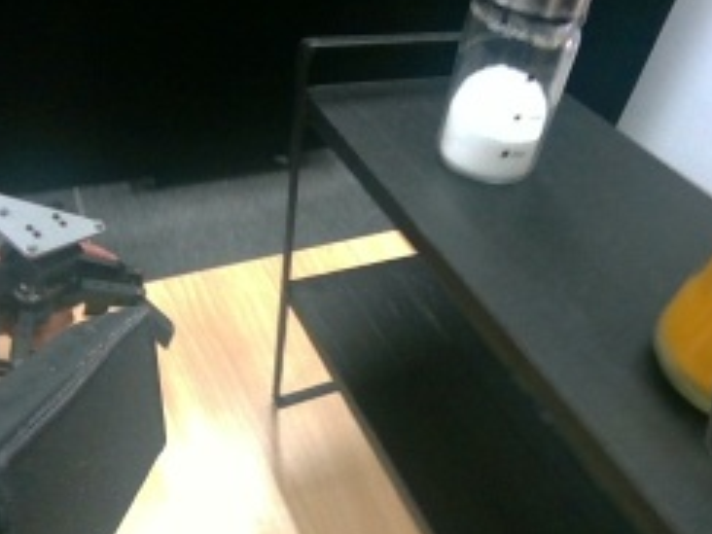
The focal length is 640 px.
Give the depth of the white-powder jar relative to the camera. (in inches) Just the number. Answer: 14.2
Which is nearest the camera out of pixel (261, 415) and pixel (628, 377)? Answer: pixel (628, 377)
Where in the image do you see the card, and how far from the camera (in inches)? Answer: no card in this image
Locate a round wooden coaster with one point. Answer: round wooden coaster not found
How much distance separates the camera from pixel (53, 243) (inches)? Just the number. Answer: 19.3
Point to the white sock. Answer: white sock not visible
